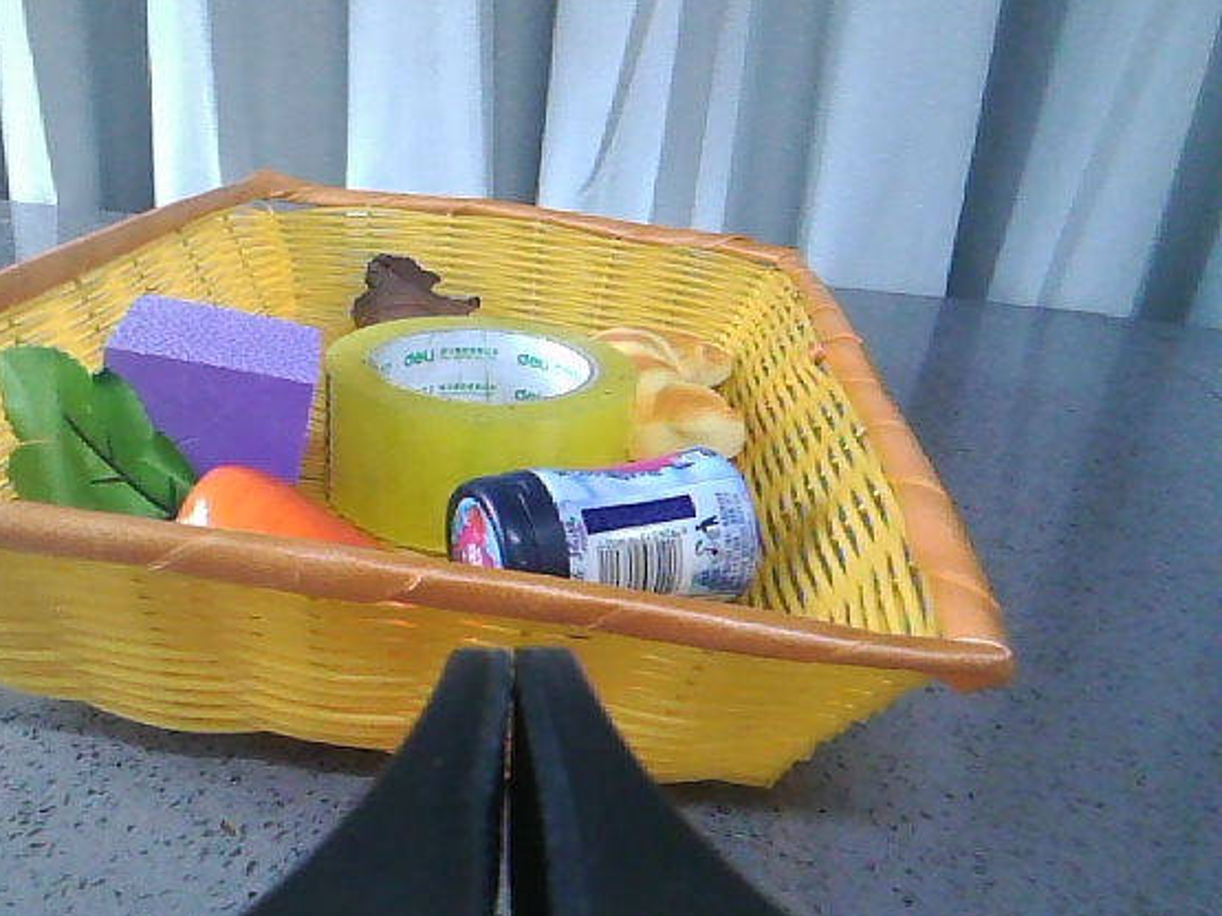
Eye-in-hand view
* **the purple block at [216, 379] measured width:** 0.05 m
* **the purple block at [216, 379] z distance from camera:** 0.32 m
